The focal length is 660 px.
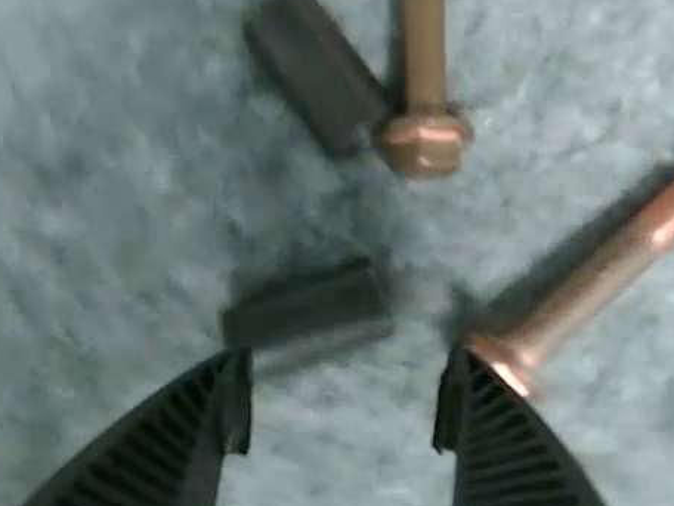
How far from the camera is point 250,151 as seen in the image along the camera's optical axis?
149 millimetres

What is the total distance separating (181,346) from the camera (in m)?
0.148

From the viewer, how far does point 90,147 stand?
0.150 metres

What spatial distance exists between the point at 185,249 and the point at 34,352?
0.042 metres

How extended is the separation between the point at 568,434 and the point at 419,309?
4.0 cm

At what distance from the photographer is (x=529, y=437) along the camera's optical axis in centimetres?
10.4

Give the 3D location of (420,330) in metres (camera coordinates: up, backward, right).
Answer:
(-0.017, -0.146, 0.018)

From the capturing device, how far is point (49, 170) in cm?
15.0

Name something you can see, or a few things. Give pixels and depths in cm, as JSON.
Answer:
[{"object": "black sleeve", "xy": [309, 309], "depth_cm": 13.5}, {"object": "copper bolt", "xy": [620, 258], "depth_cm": 14.0}]

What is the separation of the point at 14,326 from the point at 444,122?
10.5 centimetres

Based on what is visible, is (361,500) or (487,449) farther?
(361,500)

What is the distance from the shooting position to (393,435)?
0.145 meters

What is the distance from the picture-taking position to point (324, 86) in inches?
5.32

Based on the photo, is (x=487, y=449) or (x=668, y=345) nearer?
(x=487, y=449)

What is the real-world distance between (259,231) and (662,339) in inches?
3.49

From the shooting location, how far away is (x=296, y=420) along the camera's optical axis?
0.480ft

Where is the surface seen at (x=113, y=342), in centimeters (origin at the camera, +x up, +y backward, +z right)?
(-2.0, -14.9, -5.0)
